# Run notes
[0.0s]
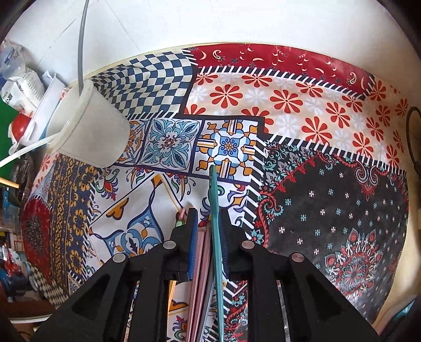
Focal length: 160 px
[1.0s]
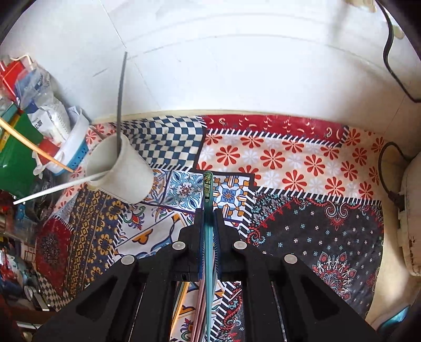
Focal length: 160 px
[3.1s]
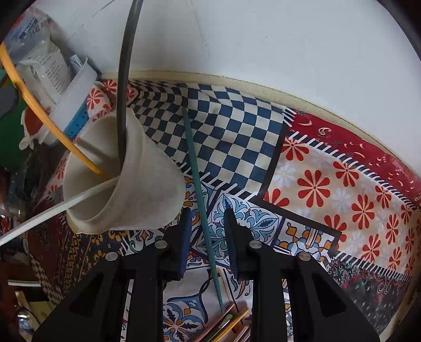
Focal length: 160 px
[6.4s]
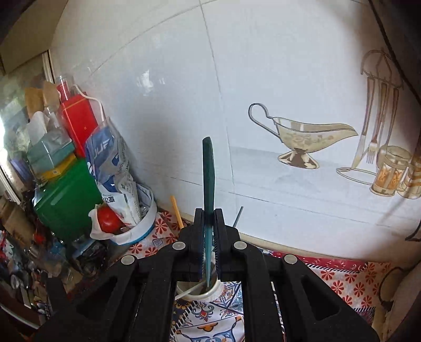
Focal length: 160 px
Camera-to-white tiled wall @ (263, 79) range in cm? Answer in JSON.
{"estimate_cm": 14.6}
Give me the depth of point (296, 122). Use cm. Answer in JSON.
{"estimate_cm": 15.6}
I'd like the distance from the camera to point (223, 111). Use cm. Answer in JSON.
{"estimate_cm": 19.8}
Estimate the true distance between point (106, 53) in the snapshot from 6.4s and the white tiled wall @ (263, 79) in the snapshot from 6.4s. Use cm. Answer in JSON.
{"estimate_cm": 31.6}
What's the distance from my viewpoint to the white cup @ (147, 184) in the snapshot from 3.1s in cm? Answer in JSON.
{"estimate_cm": 10.1}
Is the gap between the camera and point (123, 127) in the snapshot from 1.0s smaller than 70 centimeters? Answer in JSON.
{"estimate": true}
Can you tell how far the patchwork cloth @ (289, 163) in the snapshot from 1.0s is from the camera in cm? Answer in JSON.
{"estimate_cm": 23.2}
